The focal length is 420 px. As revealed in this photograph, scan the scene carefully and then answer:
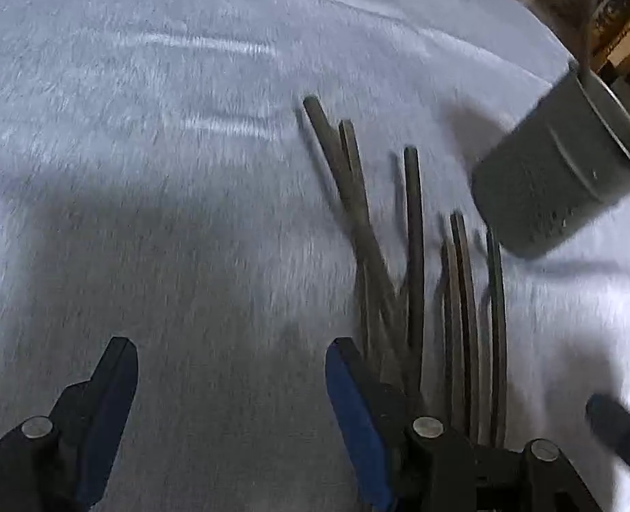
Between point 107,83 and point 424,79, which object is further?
point 424,79

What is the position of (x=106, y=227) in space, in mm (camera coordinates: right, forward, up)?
(-80, 147, 11)

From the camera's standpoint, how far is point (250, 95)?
20.8cm

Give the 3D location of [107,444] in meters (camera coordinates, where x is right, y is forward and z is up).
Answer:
(-0.044, 0.078, -0.043)

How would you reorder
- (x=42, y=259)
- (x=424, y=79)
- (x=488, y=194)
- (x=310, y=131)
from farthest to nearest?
1. (x=424, y=79)
2. (x=488, y=194)
3. (x=310, y=131)
4. (x=42, y=259)

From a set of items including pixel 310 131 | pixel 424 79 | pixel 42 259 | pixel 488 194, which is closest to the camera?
pixel 42 259

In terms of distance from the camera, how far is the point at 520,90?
360mm

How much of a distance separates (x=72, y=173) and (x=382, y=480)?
0.518 ft

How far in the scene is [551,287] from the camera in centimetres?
24.1

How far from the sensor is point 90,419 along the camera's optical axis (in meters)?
0.073

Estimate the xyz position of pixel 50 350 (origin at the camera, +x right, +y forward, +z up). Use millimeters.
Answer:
(-89, 121, -34)

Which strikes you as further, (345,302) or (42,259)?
(345,302)

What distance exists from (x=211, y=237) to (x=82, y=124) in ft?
0.265

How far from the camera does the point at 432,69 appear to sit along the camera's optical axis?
0.299 meters

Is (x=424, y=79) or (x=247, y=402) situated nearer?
(x=247, y=402)

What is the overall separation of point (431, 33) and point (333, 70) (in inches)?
6.09

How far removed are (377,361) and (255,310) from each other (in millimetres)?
54

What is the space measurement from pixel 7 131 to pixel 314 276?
0.152 metres

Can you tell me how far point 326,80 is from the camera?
23.8 cm

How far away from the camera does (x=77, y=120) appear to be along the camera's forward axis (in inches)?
6.36

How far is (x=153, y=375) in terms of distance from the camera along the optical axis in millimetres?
133

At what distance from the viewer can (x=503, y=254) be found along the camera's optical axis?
233 millimetres

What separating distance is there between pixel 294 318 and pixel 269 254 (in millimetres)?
28
